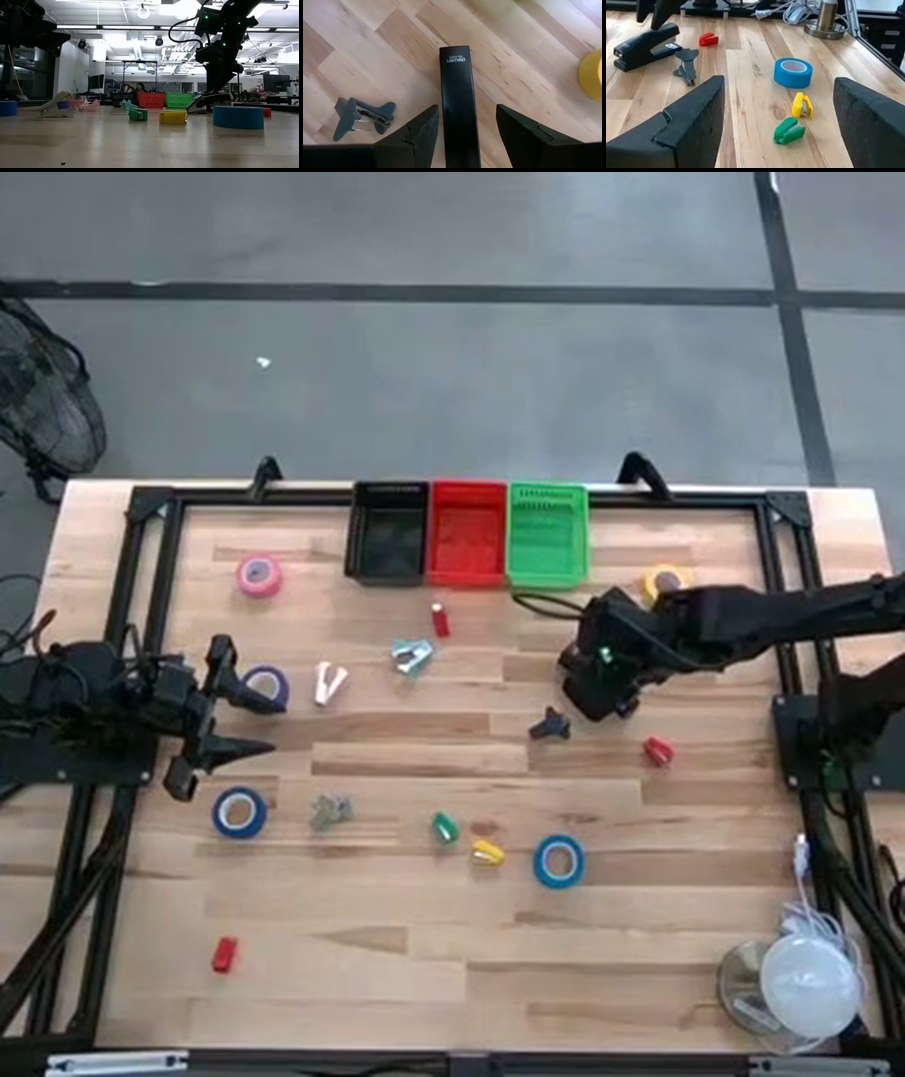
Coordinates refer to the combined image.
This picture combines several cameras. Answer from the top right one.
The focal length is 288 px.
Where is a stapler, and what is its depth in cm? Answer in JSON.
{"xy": [647, 47], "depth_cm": 47.1}
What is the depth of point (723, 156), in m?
0.310
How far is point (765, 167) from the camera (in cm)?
30.1
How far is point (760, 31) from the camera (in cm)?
65.9
